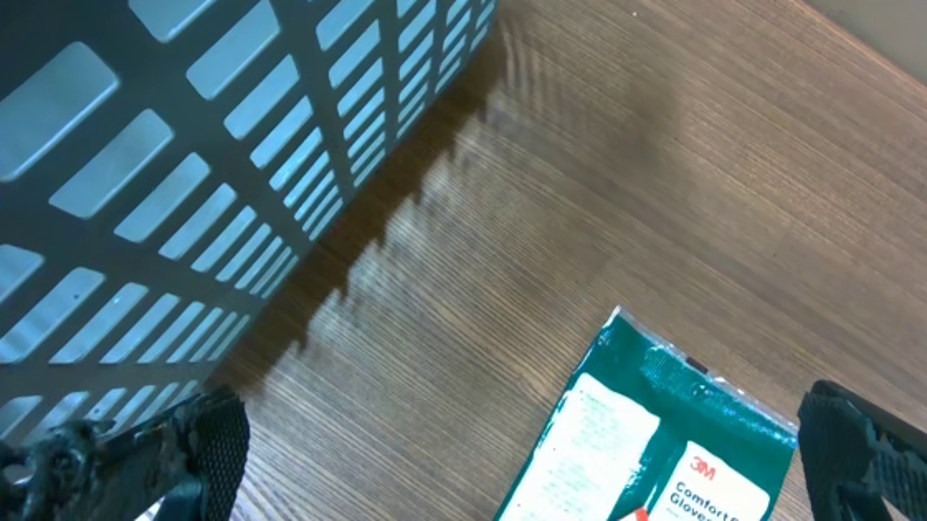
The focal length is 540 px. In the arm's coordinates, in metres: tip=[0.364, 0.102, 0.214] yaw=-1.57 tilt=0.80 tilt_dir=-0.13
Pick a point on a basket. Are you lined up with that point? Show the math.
Basket: pixel (247, 124)
Spot straight below the gripper: (473, 410)
Gap right in the picture ≈ -0.075 m
Gap up in the picture ≈ 0.078 m
Picture right, in the arm's axes = (cos(yaw), sin(yaw)) = (cos(-1.57), sin(-1.57)) = (0.001, -1.000)
Picture up, in the arm's axes = (-sin(yaw), cos(yaw)) = (1.000, 0.001)
Move = gap right × picture right + gap up × picture up = -0.075 × (0.001, -1.000) + 0.078 × (1.000, 0.001) = (0.078, 0.075) m
New position = tip + move = (0.364, 0.102) + (0.078, 0.075) = (0.442, 0.177) m
Distance to move = √(0.078² + 0.075²) = 0.108 m
Lined up (within 0.02 m)? 0.108 ≥ 0.02, so no
